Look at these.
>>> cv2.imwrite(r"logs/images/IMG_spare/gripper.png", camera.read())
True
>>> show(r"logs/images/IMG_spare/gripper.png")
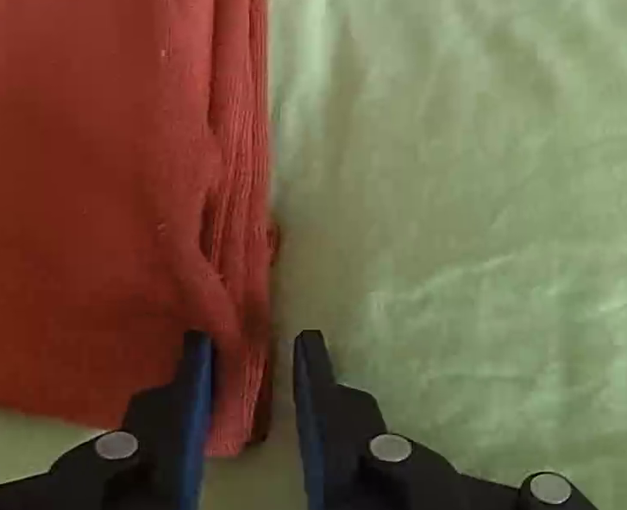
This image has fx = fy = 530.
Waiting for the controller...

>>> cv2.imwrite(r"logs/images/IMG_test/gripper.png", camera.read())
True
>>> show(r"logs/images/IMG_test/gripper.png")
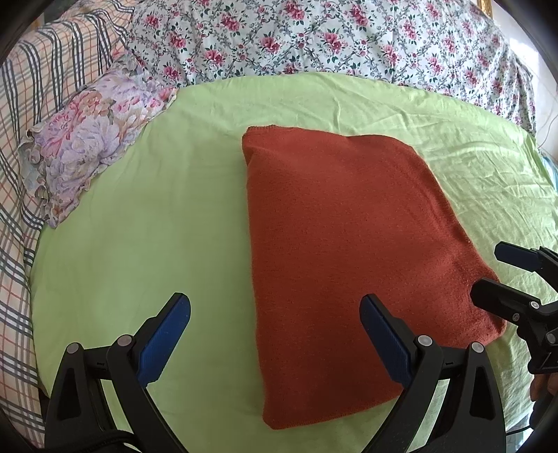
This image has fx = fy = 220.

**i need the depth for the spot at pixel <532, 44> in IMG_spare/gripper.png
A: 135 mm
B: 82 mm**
A

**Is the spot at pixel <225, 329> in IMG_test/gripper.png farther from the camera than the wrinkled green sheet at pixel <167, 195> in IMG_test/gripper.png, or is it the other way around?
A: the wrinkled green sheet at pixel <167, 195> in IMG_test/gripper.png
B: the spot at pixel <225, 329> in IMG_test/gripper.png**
A

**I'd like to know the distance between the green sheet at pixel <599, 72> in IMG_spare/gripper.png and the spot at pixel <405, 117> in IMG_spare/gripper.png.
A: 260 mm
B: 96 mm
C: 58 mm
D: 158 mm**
C

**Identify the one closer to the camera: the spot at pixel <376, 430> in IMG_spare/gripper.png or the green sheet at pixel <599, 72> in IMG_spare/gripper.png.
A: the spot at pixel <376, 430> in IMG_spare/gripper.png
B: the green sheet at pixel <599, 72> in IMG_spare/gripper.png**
A

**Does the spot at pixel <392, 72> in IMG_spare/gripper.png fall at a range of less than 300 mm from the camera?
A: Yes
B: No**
A

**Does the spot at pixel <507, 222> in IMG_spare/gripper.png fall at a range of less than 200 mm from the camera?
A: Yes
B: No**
A

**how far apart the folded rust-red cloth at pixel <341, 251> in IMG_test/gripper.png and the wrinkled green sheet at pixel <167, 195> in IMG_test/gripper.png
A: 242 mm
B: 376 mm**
A

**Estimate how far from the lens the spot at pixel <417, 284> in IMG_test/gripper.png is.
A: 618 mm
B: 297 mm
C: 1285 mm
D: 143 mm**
D

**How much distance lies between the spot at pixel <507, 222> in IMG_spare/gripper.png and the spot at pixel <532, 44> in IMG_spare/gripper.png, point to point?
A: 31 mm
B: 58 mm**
B

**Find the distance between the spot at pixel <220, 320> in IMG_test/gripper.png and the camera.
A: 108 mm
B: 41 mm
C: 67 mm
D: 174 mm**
D

